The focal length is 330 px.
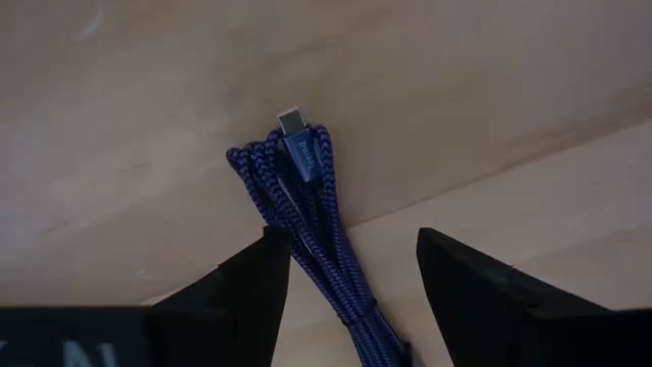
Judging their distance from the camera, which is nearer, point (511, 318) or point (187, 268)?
point (511, 318)

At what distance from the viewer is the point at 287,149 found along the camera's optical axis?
0.110 m

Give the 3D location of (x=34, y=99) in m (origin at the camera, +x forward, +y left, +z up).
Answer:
(0.109, 0.098, 0.029)

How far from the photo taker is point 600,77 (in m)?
0.109

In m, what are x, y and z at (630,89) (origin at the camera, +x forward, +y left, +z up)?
(0.111, -0.103, 0.033)

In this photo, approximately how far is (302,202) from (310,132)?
1.04 inches

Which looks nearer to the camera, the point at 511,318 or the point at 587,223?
the point at 511,318

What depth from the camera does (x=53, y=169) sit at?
0.399ft

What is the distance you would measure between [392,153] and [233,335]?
8.4 centimetres

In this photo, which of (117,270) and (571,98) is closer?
(571,98)

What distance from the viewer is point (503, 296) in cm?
6.4

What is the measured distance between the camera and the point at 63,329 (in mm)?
33

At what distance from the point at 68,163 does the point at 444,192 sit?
0.468 ft

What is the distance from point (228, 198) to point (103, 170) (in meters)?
0.047

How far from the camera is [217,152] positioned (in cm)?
12.0

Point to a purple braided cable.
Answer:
(306,204)

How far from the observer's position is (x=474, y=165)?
0.410 feet

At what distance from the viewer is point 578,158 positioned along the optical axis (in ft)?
0.407
